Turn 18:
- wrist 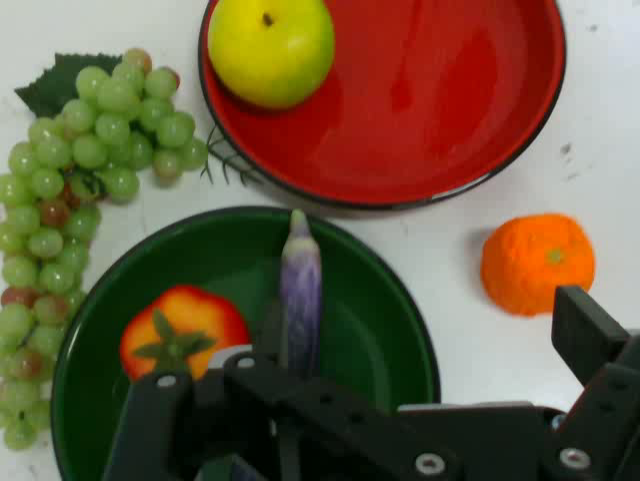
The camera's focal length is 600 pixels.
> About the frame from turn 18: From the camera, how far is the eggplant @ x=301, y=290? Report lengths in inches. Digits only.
13.4
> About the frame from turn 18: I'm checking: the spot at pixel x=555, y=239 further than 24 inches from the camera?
No.
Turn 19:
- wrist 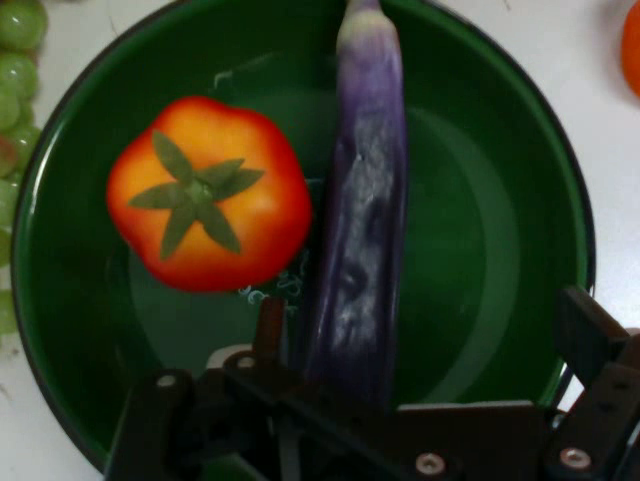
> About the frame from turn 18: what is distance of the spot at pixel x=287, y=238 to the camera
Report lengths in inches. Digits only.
14.5
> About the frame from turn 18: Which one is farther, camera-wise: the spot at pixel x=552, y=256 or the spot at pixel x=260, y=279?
spot at pixel x=260, y=279
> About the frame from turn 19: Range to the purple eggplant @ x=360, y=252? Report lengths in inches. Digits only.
8.4
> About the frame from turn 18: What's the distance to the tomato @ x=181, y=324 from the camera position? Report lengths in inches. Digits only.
12.9
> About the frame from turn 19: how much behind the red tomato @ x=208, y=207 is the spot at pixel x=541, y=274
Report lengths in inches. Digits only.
1.6
